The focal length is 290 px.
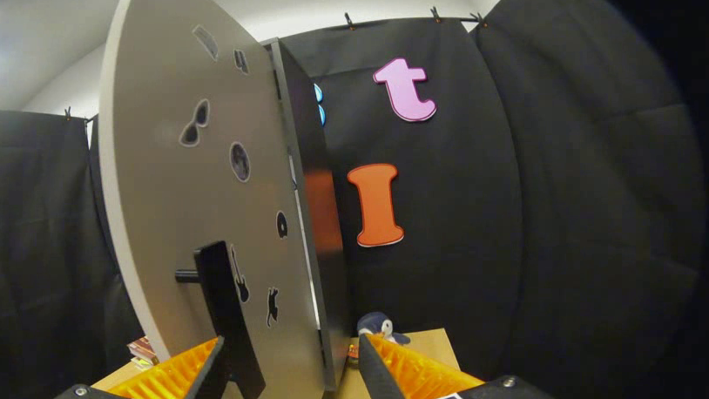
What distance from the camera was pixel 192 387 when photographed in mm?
74

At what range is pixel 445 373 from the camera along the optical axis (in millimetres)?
96

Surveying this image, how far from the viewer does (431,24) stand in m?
0.870

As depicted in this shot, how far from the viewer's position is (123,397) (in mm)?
48

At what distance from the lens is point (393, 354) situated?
0.402 feet

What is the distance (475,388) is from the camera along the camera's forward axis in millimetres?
74

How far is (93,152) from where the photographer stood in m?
0.974

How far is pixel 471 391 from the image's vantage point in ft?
0.237

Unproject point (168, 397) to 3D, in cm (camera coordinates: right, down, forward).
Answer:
(-6.4, 8.4, 6.3)

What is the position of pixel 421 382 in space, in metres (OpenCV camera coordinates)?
(0.033, 0.083, 0.093)

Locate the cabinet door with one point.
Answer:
(200, 185)
